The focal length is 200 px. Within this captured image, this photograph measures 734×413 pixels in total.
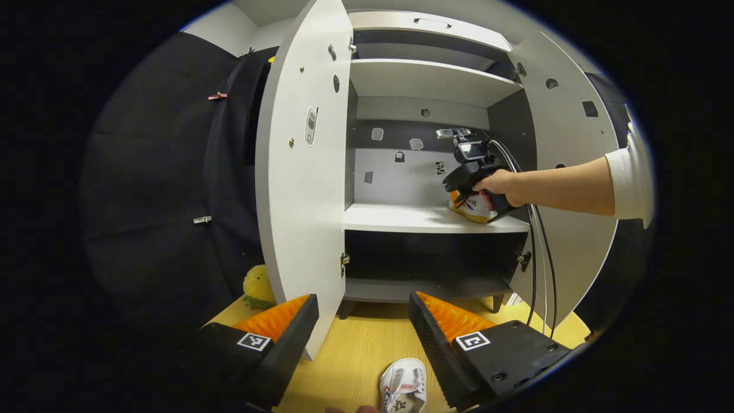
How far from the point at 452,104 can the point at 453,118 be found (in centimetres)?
6.9

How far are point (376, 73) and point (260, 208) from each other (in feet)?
1.708

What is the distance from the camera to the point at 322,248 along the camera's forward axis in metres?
0.279

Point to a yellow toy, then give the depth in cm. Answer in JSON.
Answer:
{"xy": [256, 285], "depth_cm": 48.2}

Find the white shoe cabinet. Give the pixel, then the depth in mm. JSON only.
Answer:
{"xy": [424, 218], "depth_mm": 457}

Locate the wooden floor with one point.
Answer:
(352, 361)

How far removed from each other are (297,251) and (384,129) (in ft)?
1.842

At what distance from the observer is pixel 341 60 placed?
10.69 inches

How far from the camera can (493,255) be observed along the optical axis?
0.521 metres

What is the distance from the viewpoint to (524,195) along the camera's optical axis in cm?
23.0

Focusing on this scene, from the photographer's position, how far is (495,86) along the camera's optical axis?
36.3 cm

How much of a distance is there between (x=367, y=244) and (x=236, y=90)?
1.129 meters

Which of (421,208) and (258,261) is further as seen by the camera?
(258,261)

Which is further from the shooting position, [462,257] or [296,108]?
[462,257]

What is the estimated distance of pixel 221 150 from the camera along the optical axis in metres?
0.736

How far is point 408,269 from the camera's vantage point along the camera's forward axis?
0.570m

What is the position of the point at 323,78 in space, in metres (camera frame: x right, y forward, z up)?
(-0.060, 0.212, 0.207)

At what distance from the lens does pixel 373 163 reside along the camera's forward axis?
63.8 centimetres

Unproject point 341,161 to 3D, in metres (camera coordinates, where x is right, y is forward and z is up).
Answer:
(-0.048, 0.357, 0.098)

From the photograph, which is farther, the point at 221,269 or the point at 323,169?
the point at 221,269
